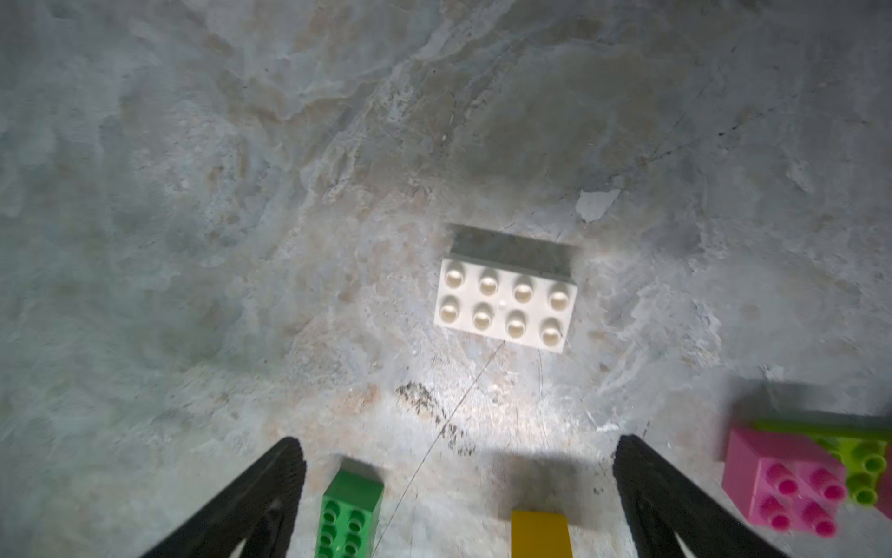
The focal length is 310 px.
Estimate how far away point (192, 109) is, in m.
0.166
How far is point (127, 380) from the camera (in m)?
0.205
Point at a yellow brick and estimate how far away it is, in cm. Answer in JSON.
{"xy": [540, 535], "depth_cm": 17.3}
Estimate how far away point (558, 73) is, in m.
0.139
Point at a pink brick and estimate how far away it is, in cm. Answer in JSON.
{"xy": [785, 479], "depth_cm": 13.2}
